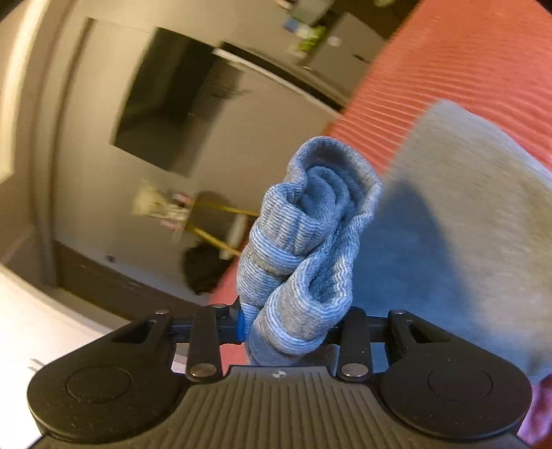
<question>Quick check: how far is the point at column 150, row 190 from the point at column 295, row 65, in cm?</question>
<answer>approximately 145.3 centimetres</answer>
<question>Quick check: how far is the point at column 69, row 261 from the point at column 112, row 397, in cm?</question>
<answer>approximately 367.1 centimetres</answer>
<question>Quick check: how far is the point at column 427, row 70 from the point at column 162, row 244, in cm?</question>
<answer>approximately 264.3 centimetres</answer>
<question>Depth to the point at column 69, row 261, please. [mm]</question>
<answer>approximately 2488 millimetres</answer>
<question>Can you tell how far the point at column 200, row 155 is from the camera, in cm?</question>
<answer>approximately 197.5 centimetres</answer>
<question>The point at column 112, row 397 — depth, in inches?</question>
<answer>approximately 1.6 inches</answer>
